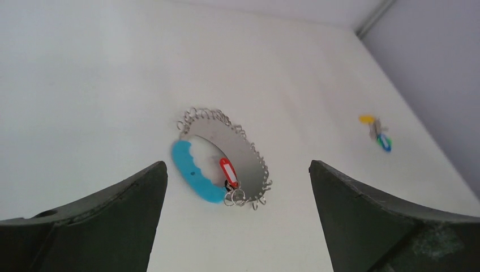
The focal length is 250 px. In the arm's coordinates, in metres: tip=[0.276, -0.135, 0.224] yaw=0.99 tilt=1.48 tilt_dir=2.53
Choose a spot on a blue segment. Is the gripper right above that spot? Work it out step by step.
Blue segment: at (193, 177)
Going straight down, the gripper lands at: (181, 237)
Offset right in the picture ≈ 0.005 m
Offset up in the picture ≈ 0.081 m
Picture right, in the arm's axes = (cos(yaw), sin(yaw)) = (cos(0.99), sin(0.99)) = (0.549, 0.836)
Picture up, in the arm's axes = (-sin(yaw), cos(yaw)) = (-0.836, 0.549)
Move = offset right * picture right + offset up * picture up = 0.005 * (0.549, 0.836) + 0.081 * (-0.836, 0.549) = (-0.065, 0.049) m
Target = tip + move = (0.276, -0.135) + (-0.065, 0.049) = (0.211, -0.086) m
Distance to move = sqrt((-0.065)^2 + 0.049^2) = 0.081 m
Lined up (within 0.02 m)? 0.081 >= 0.02, so no
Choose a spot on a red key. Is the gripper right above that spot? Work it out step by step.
Red key: at (228, 171)
Going straight down, the gripper lands at: (181, 237)
Offset right in the picture ≈ 0.057 m
Offset up in the picture ≈ 0.097 m
Picture right, in the arm's axes = (cos(yaw), sin(yaw)) = (cos(0.99), sin(0.99)) = (0.549, 0.836)
Picture up, in the arm's axes = (-sin(yaw), cos(yaw)) = (-0.836, 0.549)
Move = offset right * picture right + offset up * picture up = 0.057 * (0.549, 0.836) + 0.097 * (-0.836, 0.549) = (-0.050, 0.101) m
Target = tip + move = (0.276, -0.135) + (-0.050, 0.101) = (0.226, -0.034) m
Distance to move = sqrt((-0.050)^2 + 0.101^2) = 0.113 m
Lined up (within 0.02 m)? 0.113 >= 0.02, so no
